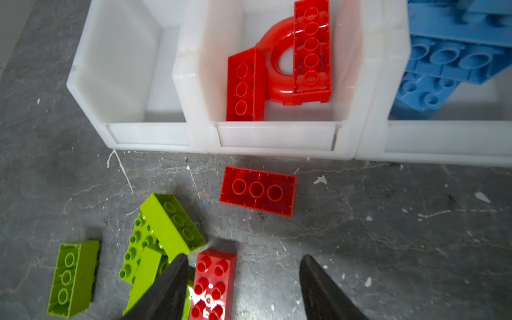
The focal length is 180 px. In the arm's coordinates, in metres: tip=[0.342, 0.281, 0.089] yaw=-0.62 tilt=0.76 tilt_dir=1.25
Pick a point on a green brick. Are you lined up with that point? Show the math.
Green brick: at (176, 232)
Where the gripper would land if lowered vertically: (265, 238)
Gap right in the image ~ -0.073 m
Gap up in the image ~ 0.006 m
Image right, in the arm's axes = (cos(yaw), sin(yaw)) = (cos(-0.62), sin(-0.62)) = (0.814, -0.581)
Image up, in the arm's axes = (-sin(yaw), cos(yaw)) = (0.581, 0.814)
Move = gap right * image right + gap up * image up = -0.073 * (0.814, -0.581) + 0.006 * (0.581, 0.814) = (-0.056, 0.047) m
New position = tip + move = (0.342, 0.281) + (-0.056, 0.047) = (0.286, 0.328) m
Length of the move = sqrt((-0.056)**2 + 0.047**2) = 0.073 m
Lined up (within 0.02 m)? 0.073 >= 0.02, so no
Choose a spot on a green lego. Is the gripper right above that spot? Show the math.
Green lego: at (77, 258)
Where the gripper would land if lowered vertically: (265, 238)
Gap right in the image ~ -0.204 m
Gap up in the image ~ -0.024 m
Image right, in the arm's axes = (cos(yaw), sin(yaw)) = (cos(-0.62), sin(-0.62)) = (0.814, -0.581)
Image up, in the arm's axes = (-sin(yaw), cos(yaw)) = (0.581, 0.814)
Move = gap right * image right + gap up * image up = -0.204 * (0.814, -0.581) + (-0.024) * (0.581, 0.814) = (-0.180, 0.099) m
New position = tip + move = (0.342, 0.281) + (-0.180, 0.099) = (0.162, 0.380) m
Length of the move = sqrt((-0.180)**2 + 0.099**2) = 0.205 m
Lined up (within 0.02 m)? 0.205 >= 0.02, so no
